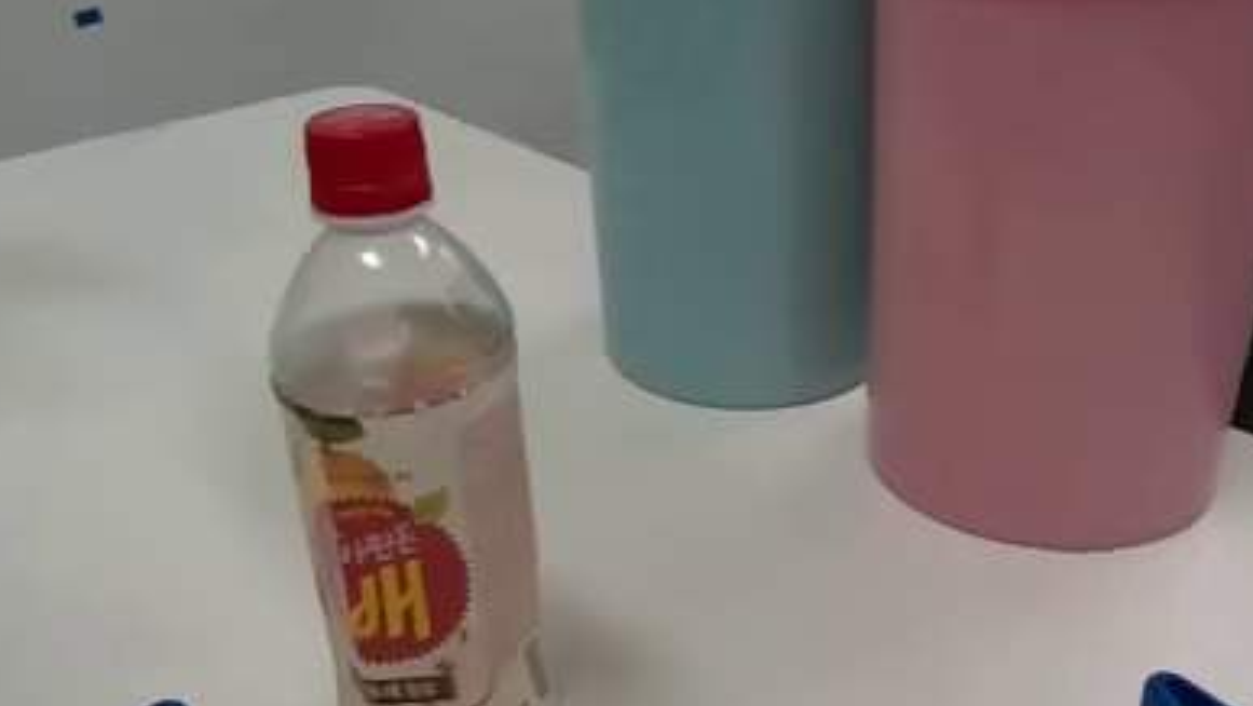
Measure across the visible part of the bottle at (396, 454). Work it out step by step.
Physical size ~ 6.4 cm
Edges: (292, 465), (524, 442)
Size in pixels = sqrt((524 - 292)**2 + (465 - 442)**2) = 233 px
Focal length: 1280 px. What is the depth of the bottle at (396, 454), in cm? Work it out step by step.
Depth = focal length * physical size / size in pixels = 1280 * 6.4 / 233 = 35.2 cm
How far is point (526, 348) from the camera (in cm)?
67.0
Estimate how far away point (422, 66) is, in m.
1.774
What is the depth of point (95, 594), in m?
0.494
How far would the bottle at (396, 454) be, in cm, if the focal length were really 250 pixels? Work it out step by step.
Depth = focal length * physical size / size in pixels = 250 * 6.4 / 233 = 6.9 cm
